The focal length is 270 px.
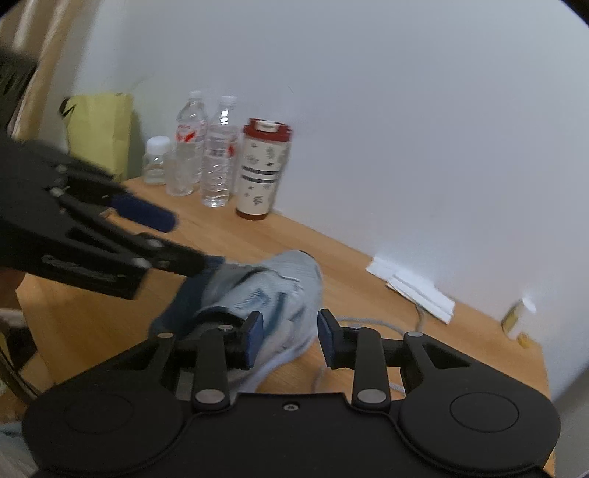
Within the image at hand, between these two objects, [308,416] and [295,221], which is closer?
[308,416]

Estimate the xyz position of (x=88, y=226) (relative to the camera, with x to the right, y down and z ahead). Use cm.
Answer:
(-9.0, -1.2, 9.6)

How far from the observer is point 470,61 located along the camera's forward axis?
11.11 inches

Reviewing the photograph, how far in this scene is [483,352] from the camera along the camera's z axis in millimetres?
344

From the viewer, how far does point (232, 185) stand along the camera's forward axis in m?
0.579

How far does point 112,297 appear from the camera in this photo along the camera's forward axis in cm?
28.3

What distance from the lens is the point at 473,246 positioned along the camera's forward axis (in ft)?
1.325

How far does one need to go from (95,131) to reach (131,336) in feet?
1.653

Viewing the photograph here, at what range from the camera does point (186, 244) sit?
0.412m

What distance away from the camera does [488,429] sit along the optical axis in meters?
0.036

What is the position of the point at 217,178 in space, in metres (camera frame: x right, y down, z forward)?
(-0.150, -0.148, 0.508)

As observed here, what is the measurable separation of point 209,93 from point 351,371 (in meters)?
0.610

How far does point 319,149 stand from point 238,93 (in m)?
0.222

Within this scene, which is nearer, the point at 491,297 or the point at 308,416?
the point at 308,416

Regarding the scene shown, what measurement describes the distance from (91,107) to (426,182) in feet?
2.306

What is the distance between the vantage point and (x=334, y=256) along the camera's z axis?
481mm

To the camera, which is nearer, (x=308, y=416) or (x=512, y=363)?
(x=308, y=416)

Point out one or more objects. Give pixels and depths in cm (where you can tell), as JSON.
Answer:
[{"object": "shoe", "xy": [265, 294]}, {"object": "yellow bag", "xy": [99, 132], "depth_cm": 46.4}]
